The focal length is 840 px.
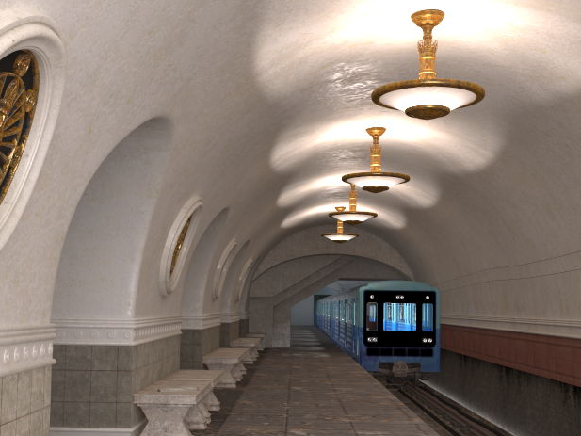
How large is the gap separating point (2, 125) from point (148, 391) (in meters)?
4.92

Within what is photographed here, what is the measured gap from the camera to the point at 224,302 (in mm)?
19944

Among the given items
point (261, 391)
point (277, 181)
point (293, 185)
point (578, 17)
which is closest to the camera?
point (578, 17)

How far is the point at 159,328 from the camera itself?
9.52 meters

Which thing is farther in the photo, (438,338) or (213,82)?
(438,338)

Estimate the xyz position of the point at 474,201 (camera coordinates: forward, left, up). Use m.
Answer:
(14.77, -3.24, 0.28)

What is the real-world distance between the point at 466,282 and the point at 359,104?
9.25m

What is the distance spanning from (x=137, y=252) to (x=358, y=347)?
14.9 m

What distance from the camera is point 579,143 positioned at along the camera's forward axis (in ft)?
30.9

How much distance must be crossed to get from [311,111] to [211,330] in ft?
20.7

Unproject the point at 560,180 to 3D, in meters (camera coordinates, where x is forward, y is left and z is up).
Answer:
(10.67, -3.44, 0.48)

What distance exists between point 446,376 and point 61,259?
53.5 feet

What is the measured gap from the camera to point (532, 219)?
12668 mm

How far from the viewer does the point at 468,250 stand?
17652mm

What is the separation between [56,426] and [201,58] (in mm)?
3871

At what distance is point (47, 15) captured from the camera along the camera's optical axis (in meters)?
3.82

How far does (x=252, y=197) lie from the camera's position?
46.2 feet

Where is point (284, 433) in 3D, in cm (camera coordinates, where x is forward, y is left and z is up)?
(893, 6, -232)

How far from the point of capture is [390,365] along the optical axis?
891 inches

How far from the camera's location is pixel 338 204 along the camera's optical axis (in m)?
21.5

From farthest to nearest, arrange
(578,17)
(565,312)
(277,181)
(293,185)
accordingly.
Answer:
1. (293,185)
2. (277,181)
3. (565,312)
4. (578,17)

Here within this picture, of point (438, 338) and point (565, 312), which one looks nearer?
point (565, 312)

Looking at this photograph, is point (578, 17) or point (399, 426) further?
point (399, 426)
